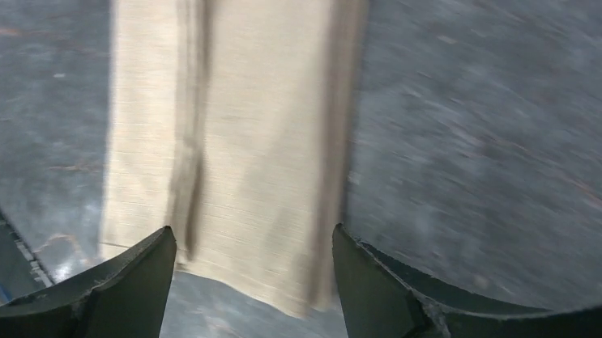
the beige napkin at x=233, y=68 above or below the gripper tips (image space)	above
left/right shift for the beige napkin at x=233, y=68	left: 1.2 centimetres
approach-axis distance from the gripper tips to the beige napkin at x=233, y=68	11.1 centimetres
